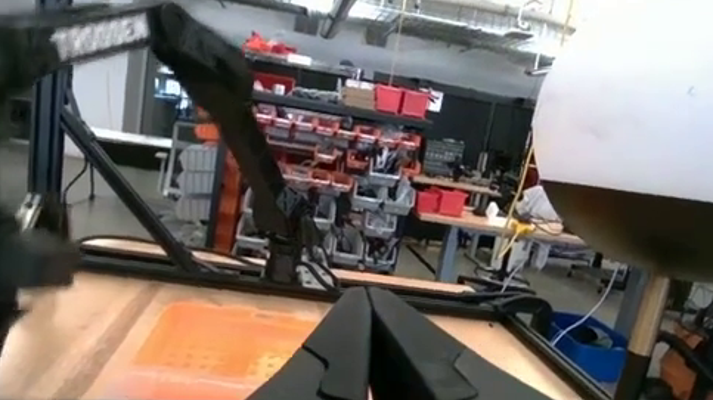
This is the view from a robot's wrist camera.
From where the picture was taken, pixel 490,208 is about 9 ft away.
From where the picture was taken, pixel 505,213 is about 9 ft away.
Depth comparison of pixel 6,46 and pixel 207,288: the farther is pixel 207,288.
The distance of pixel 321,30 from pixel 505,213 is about 9 ft.
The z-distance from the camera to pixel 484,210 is 9 ft.
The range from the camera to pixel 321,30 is 15 ft.
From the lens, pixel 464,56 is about 15 ft away.
